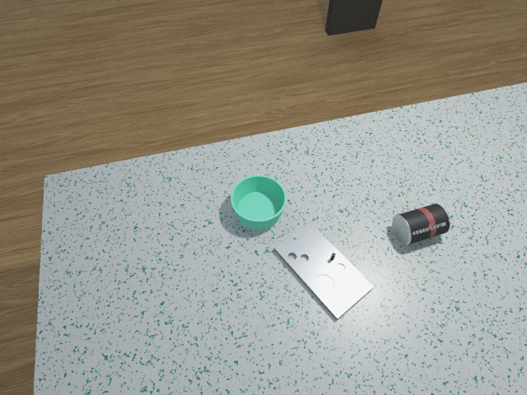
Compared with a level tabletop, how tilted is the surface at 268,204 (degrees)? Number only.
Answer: 0
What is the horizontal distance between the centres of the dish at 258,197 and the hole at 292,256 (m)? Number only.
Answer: 0.155
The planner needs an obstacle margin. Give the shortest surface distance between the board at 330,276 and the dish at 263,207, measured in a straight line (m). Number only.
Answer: 0.048
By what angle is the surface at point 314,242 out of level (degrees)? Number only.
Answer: 0
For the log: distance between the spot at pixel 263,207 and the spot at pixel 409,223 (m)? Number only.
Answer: 0.347
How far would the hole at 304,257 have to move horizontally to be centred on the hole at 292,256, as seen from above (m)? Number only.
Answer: 0.028
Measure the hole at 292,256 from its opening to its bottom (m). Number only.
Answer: 0.012
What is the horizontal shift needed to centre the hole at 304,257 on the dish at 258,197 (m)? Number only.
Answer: 0.174
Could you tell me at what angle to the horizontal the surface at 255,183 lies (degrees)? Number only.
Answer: 81
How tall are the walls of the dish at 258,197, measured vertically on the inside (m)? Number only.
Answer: 0.053
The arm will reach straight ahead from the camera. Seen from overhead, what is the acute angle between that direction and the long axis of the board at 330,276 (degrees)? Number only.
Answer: 39
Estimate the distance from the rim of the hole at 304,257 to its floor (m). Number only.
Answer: 0.011
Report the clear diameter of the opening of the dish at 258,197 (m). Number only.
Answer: 0.124
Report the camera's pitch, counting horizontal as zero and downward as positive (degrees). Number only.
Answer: 57
